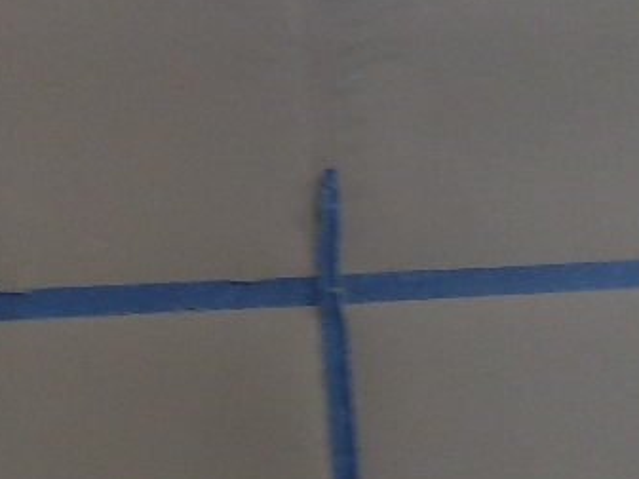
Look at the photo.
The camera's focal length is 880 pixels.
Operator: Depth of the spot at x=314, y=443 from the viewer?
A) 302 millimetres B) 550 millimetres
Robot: A
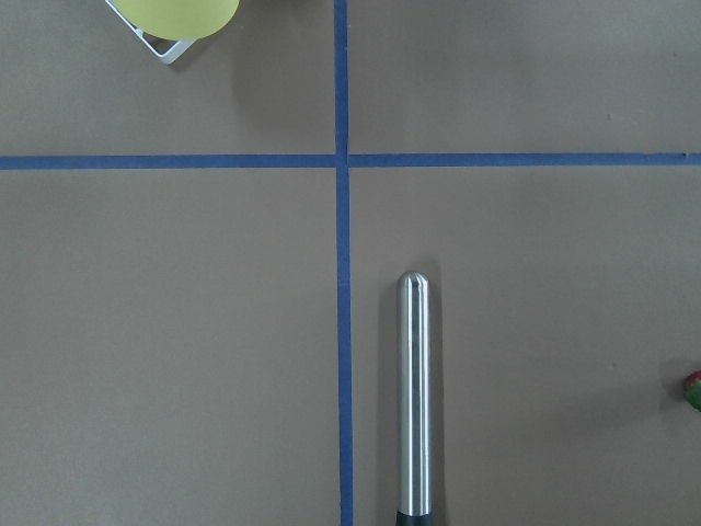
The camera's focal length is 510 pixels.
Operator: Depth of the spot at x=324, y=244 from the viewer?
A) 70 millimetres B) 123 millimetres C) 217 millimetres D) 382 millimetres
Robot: D
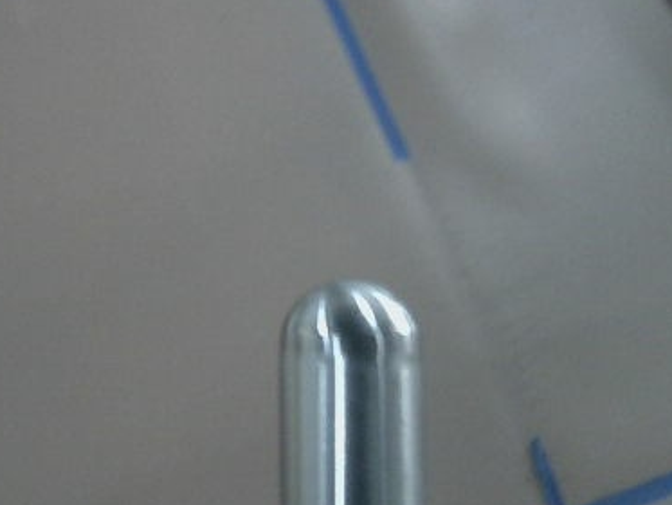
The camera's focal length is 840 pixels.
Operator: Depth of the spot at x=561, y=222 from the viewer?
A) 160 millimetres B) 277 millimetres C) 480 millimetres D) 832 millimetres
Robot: C
